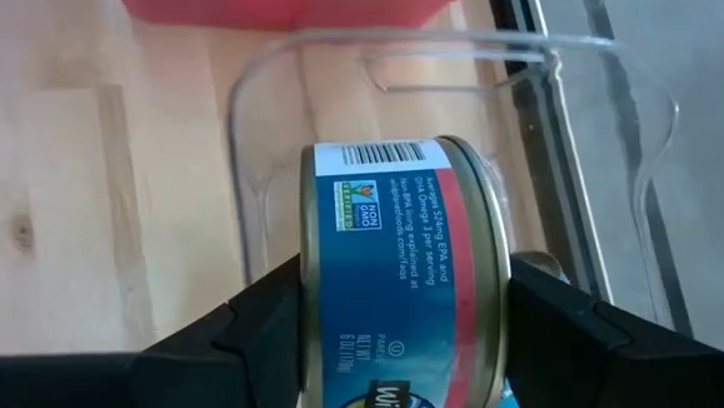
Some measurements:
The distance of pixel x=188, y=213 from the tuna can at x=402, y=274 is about 155 mm.
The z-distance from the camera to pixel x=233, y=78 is 221 mm.
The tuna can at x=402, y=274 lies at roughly 82 mm from the camera.
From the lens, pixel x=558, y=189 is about 251 mm away.
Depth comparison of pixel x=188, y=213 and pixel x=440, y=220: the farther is pixel x=188, y=213.
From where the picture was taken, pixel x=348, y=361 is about 83 mm away.
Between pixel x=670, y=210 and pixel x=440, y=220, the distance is 276 mm.
